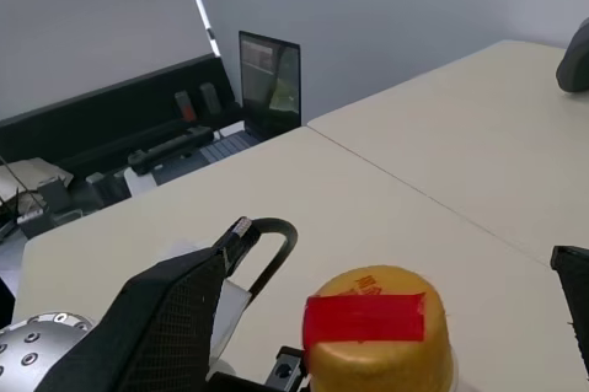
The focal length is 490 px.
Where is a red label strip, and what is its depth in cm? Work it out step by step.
Location: (381, 317)
Edges: (304, 323), (423, 319)
Size in pixels = √((423 - 304)² + (323 - 319)²) = 119 px
Physical size ≈ 2.3 cm
Depth = focal length × physical size / size in pixels = 490 × 2.3 / 119 = 9.5 cm
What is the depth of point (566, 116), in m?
0.522
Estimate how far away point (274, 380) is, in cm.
17.1
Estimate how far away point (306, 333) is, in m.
0.093
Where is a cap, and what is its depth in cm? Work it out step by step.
Location: (374, 385)
Edges: (308, 360), (448, 337)
Size in pixels = √((448 - 308)² + (360 - 337)²) = 142 px
Physical size ≈ 2.6 cm
Depth = focal length × physical size / size in pixels = 490 × 2.6 / 142 = 9.0 cm
